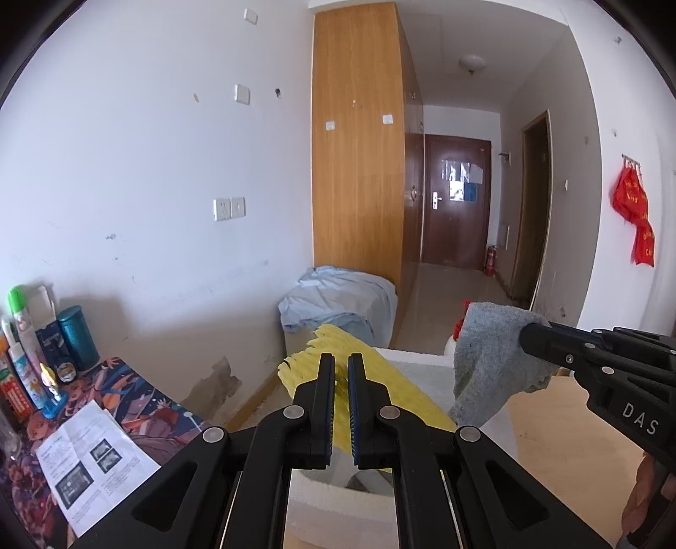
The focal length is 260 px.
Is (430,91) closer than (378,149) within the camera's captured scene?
No

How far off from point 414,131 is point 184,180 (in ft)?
5.980

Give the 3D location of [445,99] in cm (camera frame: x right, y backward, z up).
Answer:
(146.9, -261.7, 269.6)

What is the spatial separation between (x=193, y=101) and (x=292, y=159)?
73.1cm

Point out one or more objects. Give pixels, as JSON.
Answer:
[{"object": "yellow foam net", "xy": [313, 359]}]

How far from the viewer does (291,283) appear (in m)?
1.519

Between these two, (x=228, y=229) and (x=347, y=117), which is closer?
(x=228, y=229)

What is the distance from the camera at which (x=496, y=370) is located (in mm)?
138

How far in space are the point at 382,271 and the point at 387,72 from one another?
1.296 metres

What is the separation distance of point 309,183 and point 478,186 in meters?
2.912

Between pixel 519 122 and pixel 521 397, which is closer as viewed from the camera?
pixel 521 397

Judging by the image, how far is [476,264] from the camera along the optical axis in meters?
3.606

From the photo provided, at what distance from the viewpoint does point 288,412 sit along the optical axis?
78 mm

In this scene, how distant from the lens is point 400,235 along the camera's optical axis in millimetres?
1498

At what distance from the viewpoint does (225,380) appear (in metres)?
1.046

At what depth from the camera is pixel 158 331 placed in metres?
0.701

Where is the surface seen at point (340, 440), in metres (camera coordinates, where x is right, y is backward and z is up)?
(0.000, -0.121, -0.076)

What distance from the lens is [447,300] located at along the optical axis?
262.7 centimetres
